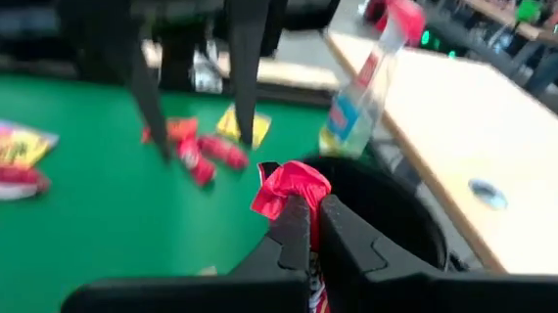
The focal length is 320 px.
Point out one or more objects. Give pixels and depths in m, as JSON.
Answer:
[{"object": "black bucket", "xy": [378, 206], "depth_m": 0.387}, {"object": "crumpled red candy", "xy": [290, 186], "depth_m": 0.112}]

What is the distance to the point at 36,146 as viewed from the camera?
0.416m

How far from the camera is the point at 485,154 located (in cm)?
71.5

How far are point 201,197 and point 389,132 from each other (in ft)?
1.495

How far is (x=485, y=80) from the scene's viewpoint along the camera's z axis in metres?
1.137

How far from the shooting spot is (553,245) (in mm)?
538

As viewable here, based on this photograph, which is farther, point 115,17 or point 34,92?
point 34,92

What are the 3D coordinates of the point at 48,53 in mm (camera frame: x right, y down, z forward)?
(-125, -56, 172)

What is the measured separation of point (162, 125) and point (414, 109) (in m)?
0.763

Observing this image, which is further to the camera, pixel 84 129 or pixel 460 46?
pixel 460 46

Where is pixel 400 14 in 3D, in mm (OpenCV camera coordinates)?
(161, -188, 423)

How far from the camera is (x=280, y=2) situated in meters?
0.160

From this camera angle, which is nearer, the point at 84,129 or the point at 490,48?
the point at 84,129

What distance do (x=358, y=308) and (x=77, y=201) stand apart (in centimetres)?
41.1

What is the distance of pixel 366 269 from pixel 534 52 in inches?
160.51

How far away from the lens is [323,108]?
699 millimetres

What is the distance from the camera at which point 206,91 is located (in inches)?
23.95

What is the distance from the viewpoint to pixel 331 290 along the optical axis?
0.081 metres
